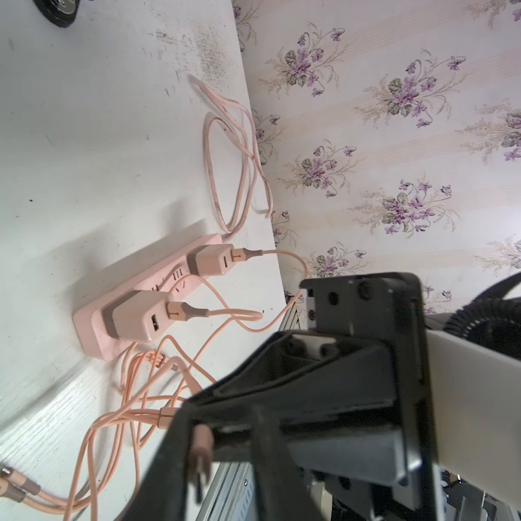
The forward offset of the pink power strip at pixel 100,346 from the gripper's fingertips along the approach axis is 0.12 m.
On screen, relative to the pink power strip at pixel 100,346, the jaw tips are lower.
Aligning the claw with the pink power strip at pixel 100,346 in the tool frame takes 0.10 m to the left and 0.08 m down.
